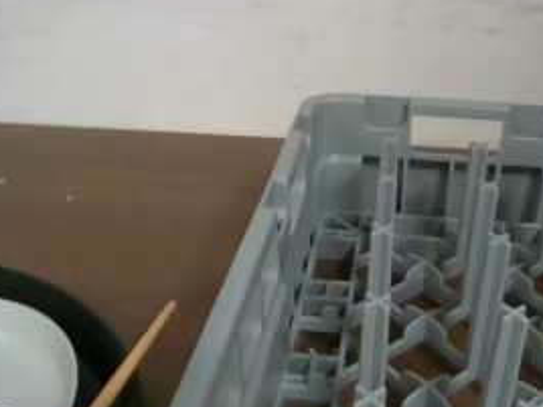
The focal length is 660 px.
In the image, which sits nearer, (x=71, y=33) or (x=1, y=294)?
(x=1, y=294)

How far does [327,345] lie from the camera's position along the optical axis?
1.186ft

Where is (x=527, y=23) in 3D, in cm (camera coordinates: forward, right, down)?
(54.4, 22.0, -15.4)

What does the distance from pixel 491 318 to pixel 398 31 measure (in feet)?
1.052

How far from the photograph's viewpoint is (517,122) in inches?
16.58

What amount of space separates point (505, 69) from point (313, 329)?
1.081 ft

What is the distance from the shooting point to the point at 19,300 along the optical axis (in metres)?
0.390

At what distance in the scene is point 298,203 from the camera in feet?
1.187

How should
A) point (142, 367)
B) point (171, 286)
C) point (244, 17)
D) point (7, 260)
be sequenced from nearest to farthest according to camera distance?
point (142, 367) → point (171, 286) → point (7, 260) → point (244, 17)

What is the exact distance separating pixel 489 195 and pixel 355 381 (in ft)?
0.472

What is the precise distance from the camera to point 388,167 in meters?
0.433

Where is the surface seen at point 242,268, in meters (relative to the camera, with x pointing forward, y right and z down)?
(0.261, -0.011, 0.026)

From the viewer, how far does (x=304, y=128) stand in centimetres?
39.5

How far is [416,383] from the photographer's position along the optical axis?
0.316 m

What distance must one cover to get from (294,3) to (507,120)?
9.24 inches

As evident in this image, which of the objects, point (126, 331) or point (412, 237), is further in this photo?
point (412, 237)

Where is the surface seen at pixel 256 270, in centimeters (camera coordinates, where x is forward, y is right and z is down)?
(26.4, -0.5, 2.7)

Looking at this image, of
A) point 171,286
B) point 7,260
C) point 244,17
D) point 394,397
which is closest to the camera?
point 394,397

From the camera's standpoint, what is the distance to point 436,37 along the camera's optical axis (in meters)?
0.563

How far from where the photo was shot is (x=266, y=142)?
62.3 cm

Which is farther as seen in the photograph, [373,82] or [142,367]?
[373,82]

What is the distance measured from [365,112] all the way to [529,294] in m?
0.157

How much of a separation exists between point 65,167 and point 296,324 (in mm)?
308
